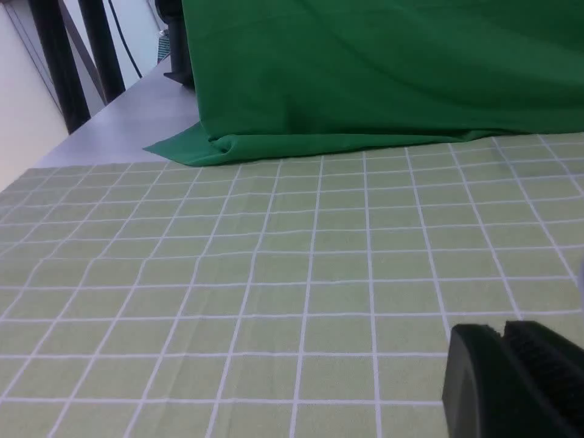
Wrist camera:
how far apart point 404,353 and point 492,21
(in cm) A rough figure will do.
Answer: 39
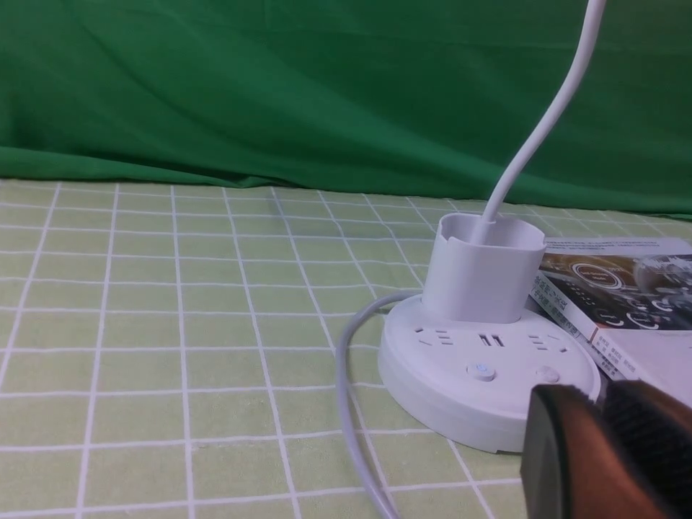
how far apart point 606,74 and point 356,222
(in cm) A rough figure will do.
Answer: 30
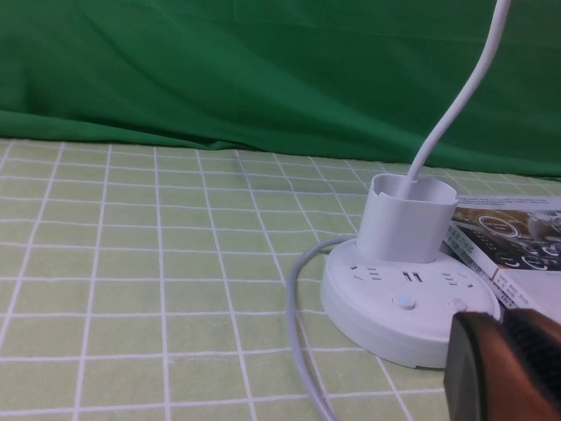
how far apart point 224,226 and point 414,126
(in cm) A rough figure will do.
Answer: 32
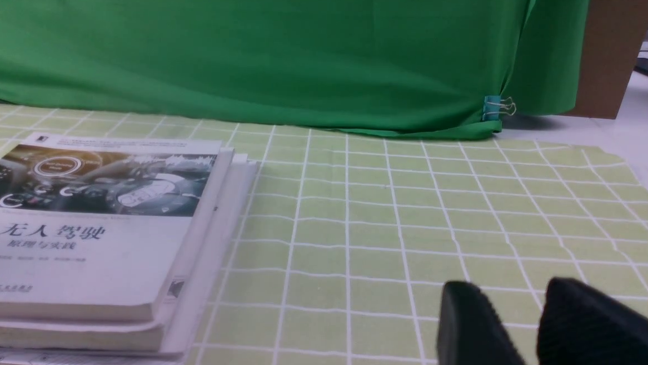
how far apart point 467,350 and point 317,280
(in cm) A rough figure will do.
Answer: 30
